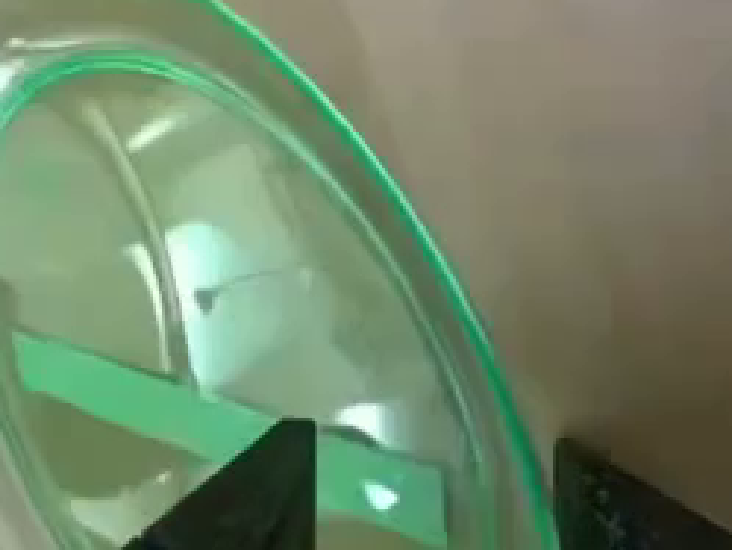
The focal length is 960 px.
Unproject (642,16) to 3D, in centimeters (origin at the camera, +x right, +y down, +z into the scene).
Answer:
(2.2, -2.1, 7.7)

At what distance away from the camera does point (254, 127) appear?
0.115 metres

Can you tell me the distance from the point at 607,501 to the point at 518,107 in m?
0.037

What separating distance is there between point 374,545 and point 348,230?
4.4 cm

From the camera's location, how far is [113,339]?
5.94 inches

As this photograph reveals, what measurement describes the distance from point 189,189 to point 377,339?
0.113 feet

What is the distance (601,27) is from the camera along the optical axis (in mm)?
80

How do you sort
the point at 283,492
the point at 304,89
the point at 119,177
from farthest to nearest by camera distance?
the point at 119,177
the point at 304,89
the point at 283,492

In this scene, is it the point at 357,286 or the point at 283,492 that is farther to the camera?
the point at 357,286

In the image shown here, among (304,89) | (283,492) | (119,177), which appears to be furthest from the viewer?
(119,177)

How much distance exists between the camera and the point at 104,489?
167mm

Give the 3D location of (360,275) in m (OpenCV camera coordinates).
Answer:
(-0.001, 0.000, 0.112)

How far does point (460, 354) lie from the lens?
0.105 meters

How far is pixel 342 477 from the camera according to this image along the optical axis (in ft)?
0.411

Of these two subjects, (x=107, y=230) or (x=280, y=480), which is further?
(x=107, y=230)

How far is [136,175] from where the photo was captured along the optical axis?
13.4 cm

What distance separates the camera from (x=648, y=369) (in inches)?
3.52

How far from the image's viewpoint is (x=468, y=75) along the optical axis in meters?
0.089

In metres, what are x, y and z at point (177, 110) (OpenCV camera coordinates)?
(-0.025, -0.021, 0.123)

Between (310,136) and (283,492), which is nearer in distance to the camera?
(283,492)

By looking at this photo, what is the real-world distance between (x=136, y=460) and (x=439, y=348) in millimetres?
73

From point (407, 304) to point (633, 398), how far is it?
0.094ft
